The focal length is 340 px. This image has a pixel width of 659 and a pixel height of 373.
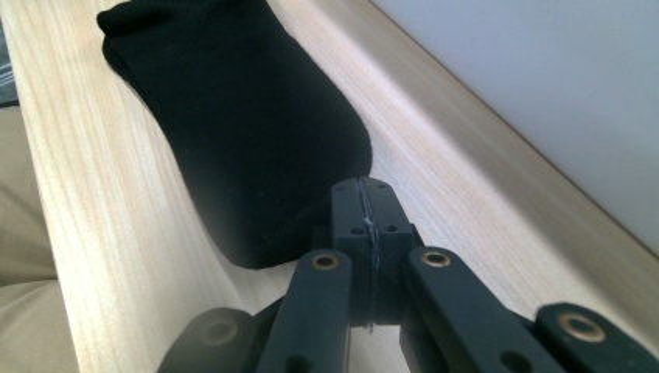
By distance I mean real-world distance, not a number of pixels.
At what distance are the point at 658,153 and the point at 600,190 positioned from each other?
0.030m

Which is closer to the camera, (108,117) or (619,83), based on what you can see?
(619,83)

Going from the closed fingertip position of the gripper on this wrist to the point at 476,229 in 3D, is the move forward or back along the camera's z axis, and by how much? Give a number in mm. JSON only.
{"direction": "forward", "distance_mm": 28}

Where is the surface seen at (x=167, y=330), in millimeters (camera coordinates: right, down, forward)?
(-61, 54, 127)

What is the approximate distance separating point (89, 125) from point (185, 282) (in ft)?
0.343

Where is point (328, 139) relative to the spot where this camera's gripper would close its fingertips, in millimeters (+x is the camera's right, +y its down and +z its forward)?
(-9, -29, 49)

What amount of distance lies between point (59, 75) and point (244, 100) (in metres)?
0.114

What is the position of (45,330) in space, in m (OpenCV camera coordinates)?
(-0.186, 0.095, 0.220)

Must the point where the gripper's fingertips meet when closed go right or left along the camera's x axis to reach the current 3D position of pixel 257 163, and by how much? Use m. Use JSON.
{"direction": "left", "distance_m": 0.042}

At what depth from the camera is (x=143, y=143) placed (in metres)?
0.167

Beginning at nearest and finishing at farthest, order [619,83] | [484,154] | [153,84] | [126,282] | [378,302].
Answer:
1. [378,302]
2. [619,83]
3. [126,282]
4. [484,154]
5. [153,84]

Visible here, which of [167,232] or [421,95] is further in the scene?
[421,95]

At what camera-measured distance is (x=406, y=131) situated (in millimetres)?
164

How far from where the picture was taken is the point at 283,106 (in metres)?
0.171

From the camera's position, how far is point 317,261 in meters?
0.065

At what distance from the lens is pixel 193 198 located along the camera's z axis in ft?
0.496

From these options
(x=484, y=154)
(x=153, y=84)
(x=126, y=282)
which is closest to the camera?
(x=126, y=282)

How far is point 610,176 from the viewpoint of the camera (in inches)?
5.06

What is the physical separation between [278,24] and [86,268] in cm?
16.0

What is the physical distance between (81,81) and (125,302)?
0.133 m

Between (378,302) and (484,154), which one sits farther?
(484,154)

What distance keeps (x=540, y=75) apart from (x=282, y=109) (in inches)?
4.44

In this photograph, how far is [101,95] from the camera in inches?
7.20

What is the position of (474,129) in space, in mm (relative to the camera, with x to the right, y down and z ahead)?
(70, -27, 162)

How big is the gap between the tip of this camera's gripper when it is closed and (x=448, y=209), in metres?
0.053

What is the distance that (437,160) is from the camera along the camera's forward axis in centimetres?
15.6

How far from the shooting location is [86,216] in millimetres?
149
